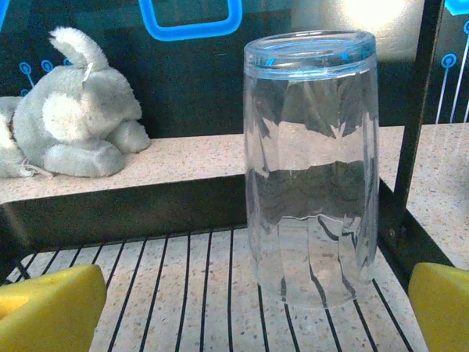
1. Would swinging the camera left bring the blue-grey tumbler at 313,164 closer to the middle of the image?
no
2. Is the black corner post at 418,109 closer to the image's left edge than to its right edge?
no
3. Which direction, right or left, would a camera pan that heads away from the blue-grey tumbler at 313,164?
left
